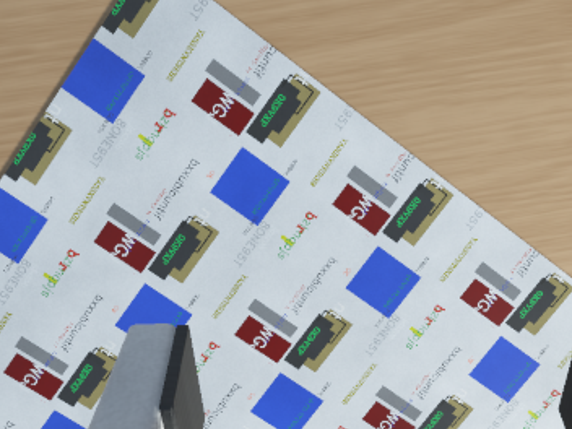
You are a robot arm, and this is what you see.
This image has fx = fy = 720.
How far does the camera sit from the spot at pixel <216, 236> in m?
0.301 m
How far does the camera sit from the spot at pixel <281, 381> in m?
0.314 m
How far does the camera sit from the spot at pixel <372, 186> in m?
0.300 m
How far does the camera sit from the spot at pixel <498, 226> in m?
0.306 m
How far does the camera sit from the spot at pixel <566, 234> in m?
0.309 m
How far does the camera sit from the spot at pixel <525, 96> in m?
0.297 m
